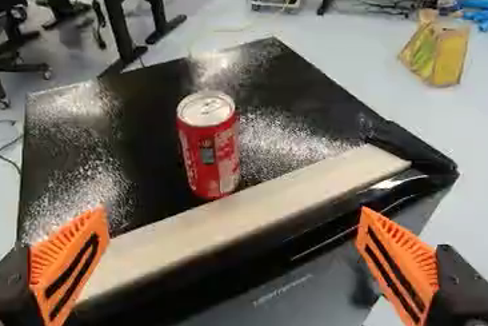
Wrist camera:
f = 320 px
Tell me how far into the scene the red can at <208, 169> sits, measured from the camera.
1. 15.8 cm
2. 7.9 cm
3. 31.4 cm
3
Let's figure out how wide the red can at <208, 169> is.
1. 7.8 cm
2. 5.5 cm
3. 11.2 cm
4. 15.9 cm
2
